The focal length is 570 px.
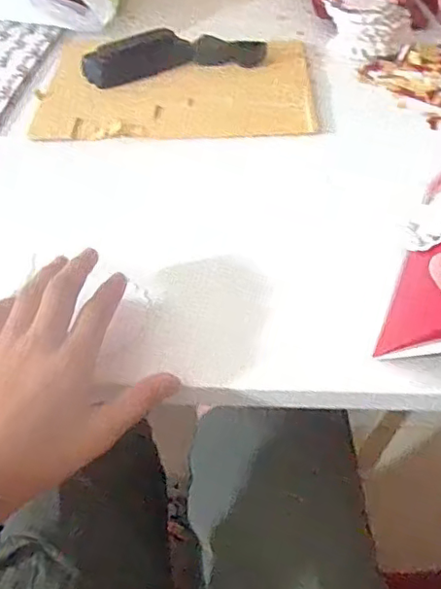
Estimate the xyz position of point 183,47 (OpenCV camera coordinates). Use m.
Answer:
(-0.039, -0.256, 0.576)

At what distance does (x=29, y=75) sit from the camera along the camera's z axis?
57.3cm

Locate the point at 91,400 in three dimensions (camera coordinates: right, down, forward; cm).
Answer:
(-6.6, 5.4, 29.2)

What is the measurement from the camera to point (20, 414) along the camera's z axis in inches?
10.92

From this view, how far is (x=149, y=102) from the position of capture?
1.738 ft

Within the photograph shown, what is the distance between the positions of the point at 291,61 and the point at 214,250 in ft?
0.947

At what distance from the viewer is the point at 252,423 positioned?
0.405 metres

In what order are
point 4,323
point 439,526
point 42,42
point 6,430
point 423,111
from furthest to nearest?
point 439,526 → point 42,42 → point 423,111 → point 4,323 → point 6,430

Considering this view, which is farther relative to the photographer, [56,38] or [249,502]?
[56,38]

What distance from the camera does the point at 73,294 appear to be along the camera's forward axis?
322 mm

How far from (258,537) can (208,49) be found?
463 mm

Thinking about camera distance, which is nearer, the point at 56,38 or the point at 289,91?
the point at 289,91

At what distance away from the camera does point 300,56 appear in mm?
579

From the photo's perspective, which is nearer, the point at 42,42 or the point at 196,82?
the point at 196,82

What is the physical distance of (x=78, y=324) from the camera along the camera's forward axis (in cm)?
30.7

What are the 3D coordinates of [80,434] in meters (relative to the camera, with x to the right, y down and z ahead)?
(-0.070, 0.070, 0.287)

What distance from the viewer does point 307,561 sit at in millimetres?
352

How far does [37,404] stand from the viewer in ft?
0.918

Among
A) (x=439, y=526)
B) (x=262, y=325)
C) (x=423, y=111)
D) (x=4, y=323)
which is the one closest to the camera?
(x=4, y=323)

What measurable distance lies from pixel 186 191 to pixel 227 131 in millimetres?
111

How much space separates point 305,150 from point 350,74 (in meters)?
0.147

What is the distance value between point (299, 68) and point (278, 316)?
325 millimetres

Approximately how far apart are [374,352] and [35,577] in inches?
9.85
